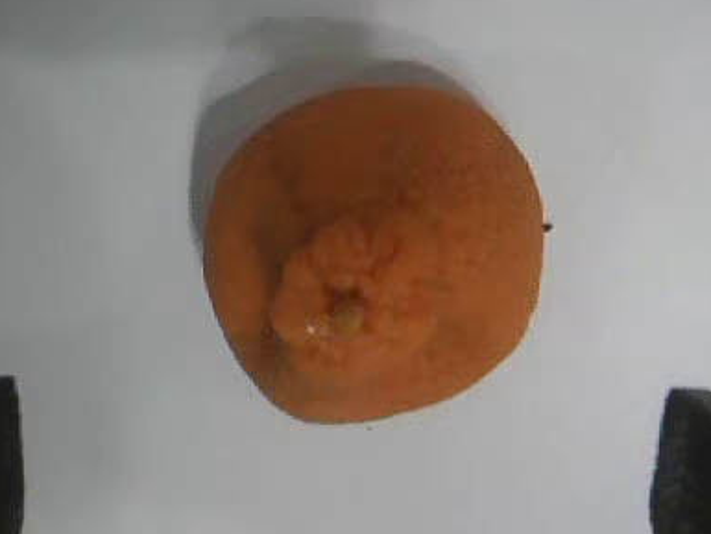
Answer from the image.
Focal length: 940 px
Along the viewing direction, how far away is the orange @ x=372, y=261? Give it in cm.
approximately 19.9 centimetres
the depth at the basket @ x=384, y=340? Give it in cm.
not in the image
